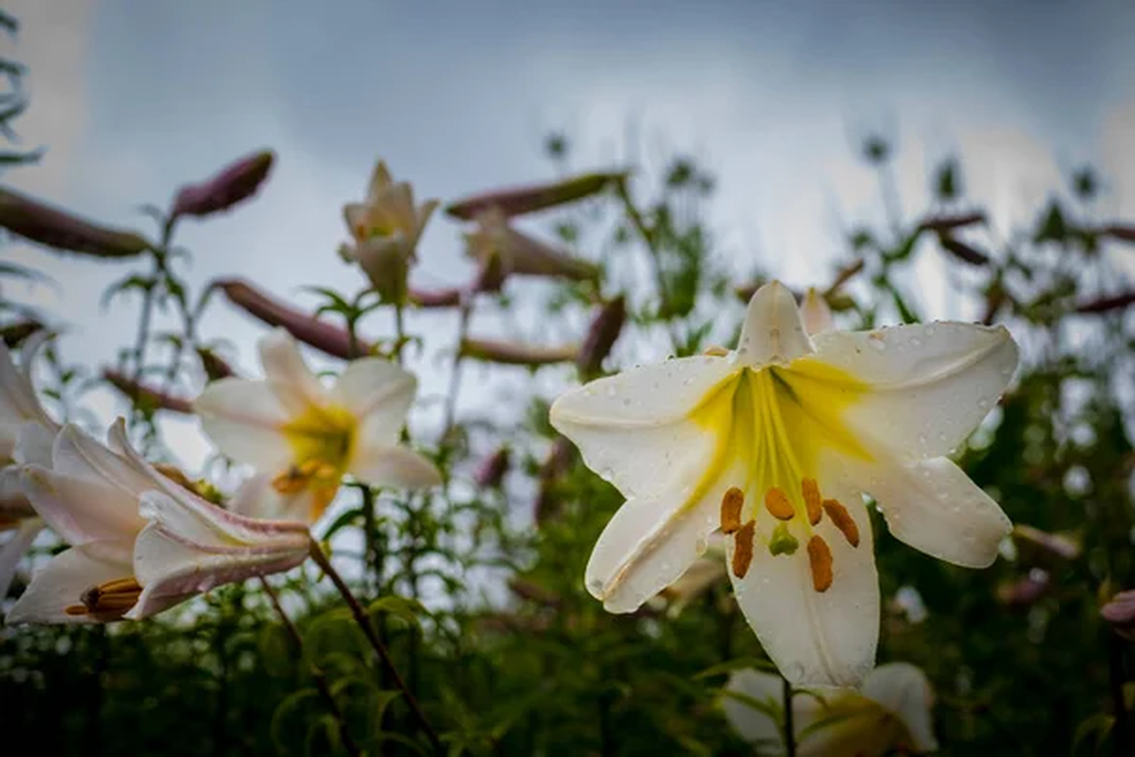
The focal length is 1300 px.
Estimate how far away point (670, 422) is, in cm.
42.6
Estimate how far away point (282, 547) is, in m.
0.40
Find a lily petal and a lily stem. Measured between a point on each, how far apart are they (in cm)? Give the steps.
Lily petal: at (922, 381), depth ≈ 41.2 cm
Lily stem: at (373, 638), depth ≈ 40.8 cm
Difference across the image ≈ 19.1 cm
Depth difference = 41.2 - 40.8 = 0.4 cm
Straight-line distance = sqrt(difference across the image^2 + depth difference^2) = sqrt(19.1^2 + 0.4^2) = 19.1 cm
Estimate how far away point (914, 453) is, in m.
0.42
